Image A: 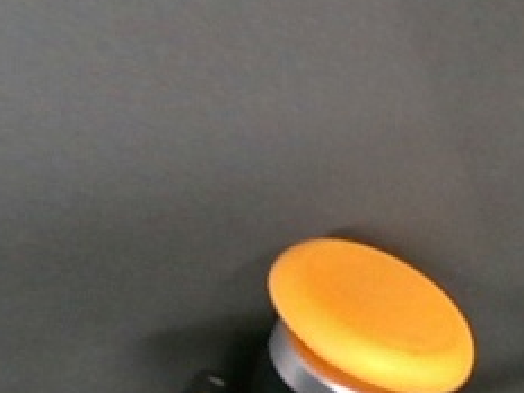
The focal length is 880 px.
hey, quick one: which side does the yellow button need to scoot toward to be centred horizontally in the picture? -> Left
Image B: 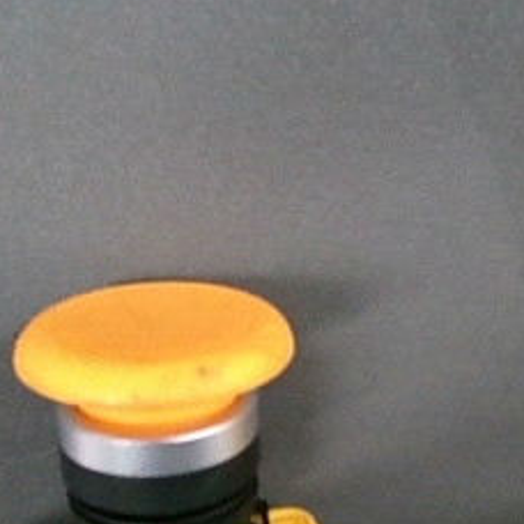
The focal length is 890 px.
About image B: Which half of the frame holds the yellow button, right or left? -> Left
